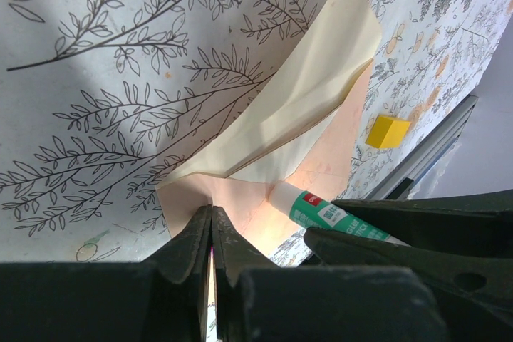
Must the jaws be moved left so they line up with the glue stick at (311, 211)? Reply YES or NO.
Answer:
NO
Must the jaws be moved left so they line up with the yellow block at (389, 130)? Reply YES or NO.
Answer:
NO
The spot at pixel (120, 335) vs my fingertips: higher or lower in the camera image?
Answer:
In the camera image, the spot at pixel (120, 335) appears lower than the fingertips.
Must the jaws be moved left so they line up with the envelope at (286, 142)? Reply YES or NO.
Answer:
NO
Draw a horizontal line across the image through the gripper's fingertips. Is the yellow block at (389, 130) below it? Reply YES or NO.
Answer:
NO.
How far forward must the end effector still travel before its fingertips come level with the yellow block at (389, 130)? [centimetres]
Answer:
Along the gripper's pointing direction, the yellow block at (389, 130) lies ahead of the fingertips by 10.1 cm.
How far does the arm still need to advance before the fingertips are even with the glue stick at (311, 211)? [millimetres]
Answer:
In the gripper's forward direction, the gap from the tips to the glue stick at (311, 211) measures 9 mm.
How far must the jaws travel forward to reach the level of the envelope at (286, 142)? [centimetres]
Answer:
For the fingertips to be even with the envelope at (286, 142), the arm must advance 4.0 cm.
